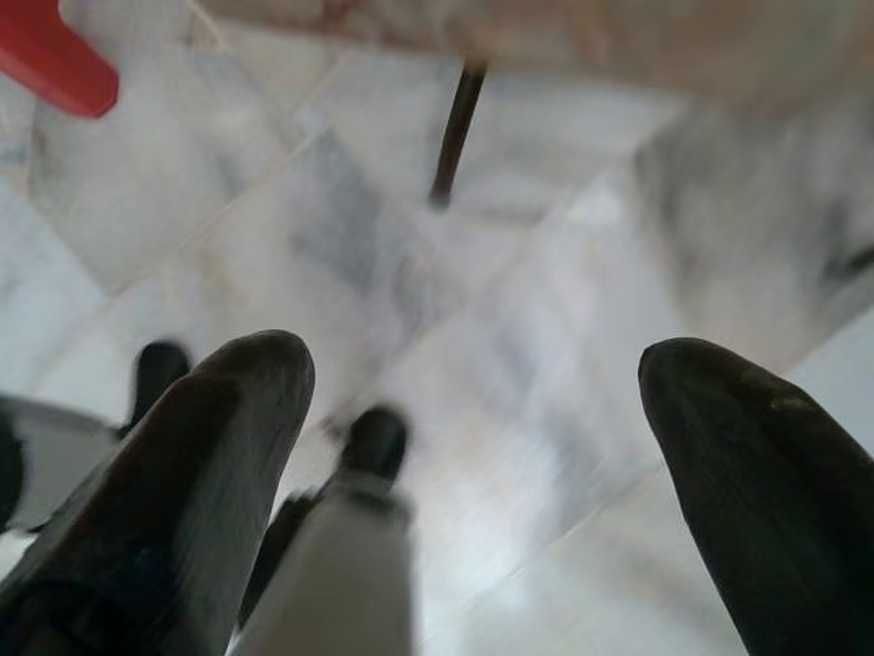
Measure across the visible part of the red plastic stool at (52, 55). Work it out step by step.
Actual size ≈ 7.8 cm
Edges: (21, 83), (77, 35)
Size in pixels = √((77 - 21)² + (83 - 35)²) = 74 px
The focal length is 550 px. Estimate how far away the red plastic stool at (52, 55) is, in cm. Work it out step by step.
Depth = focal length · actual size / size in pixels = 550 · 7.8 / 74 = 58.0 cm
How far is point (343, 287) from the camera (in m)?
0.629
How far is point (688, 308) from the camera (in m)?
0.628
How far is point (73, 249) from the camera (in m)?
0.623
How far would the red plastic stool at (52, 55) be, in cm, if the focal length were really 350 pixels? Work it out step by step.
Depth = focal length · actual size / size in pixels = 350 · 7.8 / 74 = 36.9 cm
